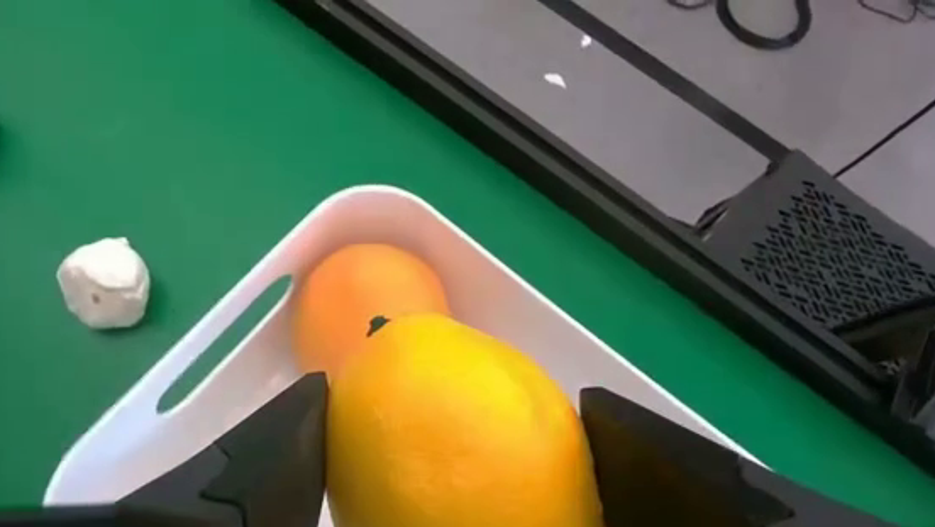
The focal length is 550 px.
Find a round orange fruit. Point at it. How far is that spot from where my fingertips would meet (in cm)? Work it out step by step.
Where the fingertips would meet: pixel (470, 400), depth ≈ 10.9 cm
Round orange fruit: pixel (370, 282), depth ≈ 16.4 cm
Ahead = object depth - fingertip depth = 16.4 - 10.9 = 5.5 cm
Right of the fingertips ≈ -2.5 cm
Down from the fingertips ≈ -2.6 cm
Distance = √(ahead² + right² + down²) = √(5.5² + (-2.5)² + (-2.6)²) = 6.6 cm
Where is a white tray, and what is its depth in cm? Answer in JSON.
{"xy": [139, 441], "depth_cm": 14.9}
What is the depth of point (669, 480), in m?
0.075
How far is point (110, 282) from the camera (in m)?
0.201
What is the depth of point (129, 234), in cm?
23.6
